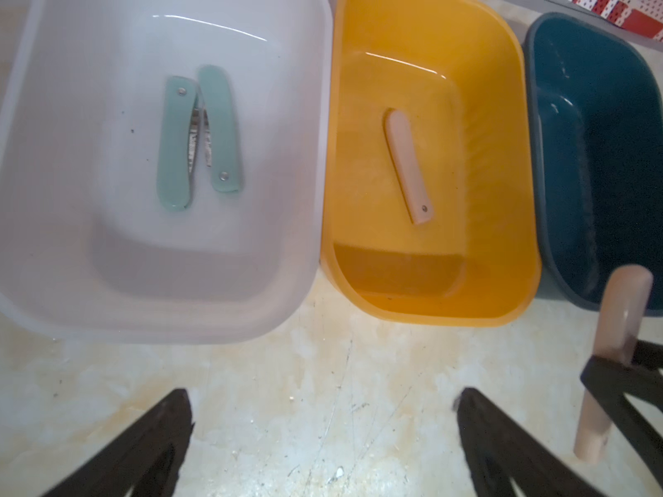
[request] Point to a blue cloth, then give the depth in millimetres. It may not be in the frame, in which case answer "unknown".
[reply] unknown
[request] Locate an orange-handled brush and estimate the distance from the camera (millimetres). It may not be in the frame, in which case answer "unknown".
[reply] unknown
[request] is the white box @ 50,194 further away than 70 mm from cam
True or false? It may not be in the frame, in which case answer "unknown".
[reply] true
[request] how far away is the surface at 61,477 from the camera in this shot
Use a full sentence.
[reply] The camera depth at the surface at 61,477 is 164 mm.
